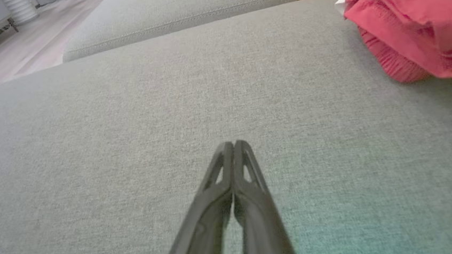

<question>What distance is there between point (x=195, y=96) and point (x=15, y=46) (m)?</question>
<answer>2.713</answer>
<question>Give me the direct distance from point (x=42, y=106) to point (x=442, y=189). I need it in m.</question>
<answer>0.351</answer>
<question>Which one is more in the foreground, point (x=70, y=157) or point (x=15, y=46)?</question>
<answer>point (x=70, y=157)</answer>
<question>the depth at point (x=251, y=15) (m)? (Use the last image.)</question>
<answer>0.350</answer>
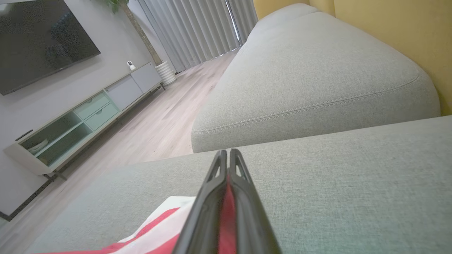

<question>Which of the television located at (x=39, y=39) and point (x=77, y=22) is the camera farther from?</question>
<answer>point (x=77, y=22)</answer>
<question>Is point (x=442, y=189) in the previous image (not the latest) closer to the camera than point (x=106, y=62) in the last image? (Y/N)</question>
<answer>Y.</answer>
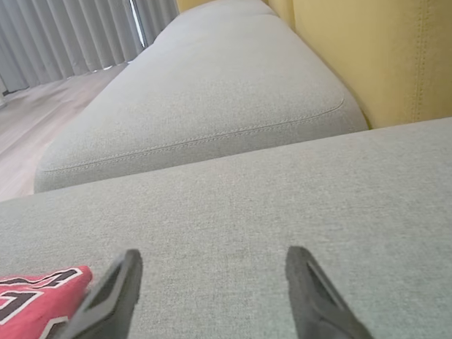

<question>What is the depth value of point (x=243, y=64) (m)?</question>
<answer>0.747</answer>
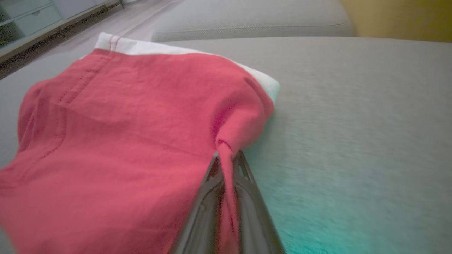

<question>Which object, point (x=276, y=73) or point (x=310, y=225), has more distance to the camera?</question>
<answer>point (x=276, y=73)</answer>
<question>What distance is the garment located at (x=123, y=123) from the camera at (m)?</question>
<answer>0.122</answer>
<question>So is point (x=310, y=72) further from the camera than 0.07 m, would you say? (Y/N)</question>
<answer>Y.</answer>
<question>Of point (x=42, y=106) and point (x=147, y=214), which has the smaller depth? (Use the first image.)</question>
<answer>point (x=147, y=214)</answer>
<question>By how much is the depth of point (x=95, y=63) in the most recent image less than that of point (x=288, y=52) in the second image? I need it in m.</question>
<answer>0.411</answer>
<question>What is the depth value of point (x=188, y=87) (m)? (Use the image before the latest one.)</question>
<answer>0.677</answer>
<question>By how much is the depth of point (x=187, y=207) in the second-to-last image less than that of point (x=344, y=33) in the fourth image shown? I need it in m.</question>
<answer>0.112</answer>
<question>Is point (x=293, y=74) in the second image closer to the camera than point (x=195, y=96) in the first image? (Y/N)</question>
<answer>N.</answer>
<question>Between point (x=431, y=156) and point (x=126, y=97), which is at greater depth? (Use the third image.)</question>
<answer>point (x=126, y=97)</answer>
